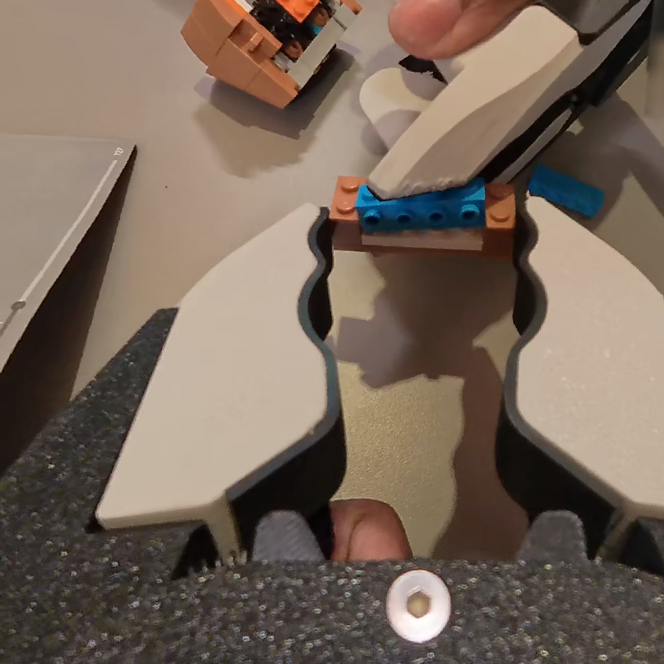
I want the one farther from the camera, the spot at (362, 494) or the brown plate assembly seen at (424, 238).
The spot at (362, 494)

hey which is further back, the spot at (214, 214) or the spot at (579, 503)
The spot at (214, 214)

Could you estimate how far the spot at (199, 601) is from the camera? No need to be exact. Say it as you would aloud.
Six centimetres

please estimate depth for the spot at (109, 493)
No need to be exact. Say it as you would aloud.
Seven centimetres

